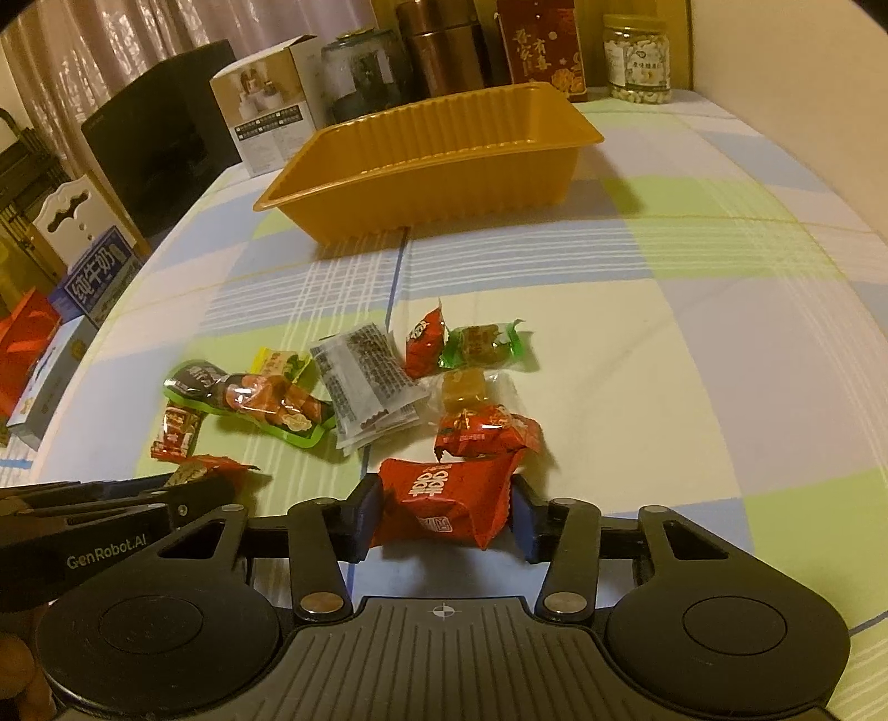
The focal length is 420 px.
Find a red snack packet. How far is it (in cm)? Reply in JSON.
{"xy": [427, 339], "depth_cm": 20.7}
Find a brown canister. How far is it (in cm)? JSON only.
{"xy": [442, 33], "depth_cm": 39.5}
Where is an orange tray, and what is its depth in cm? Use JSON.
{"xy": [387, 156], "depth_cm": 42.0}
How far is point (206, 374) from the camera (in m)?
0.221
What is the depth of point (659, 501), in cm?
15.3
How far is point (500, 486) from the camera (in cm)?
15.0
